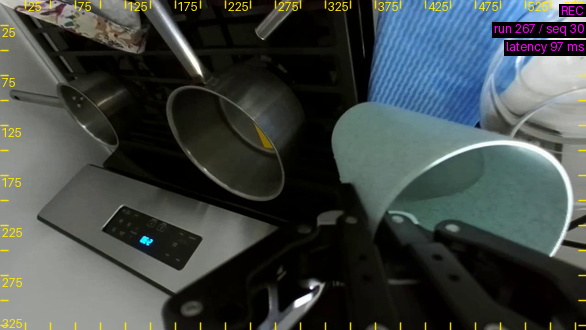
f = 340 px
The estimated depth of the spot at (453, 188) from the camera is twenty centimetres.
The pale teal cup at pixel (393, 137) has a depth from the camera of sixteen centimetres.
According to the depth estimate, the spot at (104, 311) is sixty-eight centimetres from the camera.
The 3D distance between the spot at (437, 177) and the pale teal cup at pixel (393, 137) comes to seven centimetres.
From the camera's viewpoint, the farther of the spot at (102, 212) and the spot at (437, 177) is the spot at (102, 212).
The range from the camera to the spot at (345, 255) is ten centimetres.
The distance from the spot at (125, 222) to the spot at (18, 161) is thirty-four centimetres.
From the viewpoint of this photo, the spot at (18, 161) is eighty-one centimetres away.
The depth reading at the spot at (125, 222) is seventy-three centimetres.
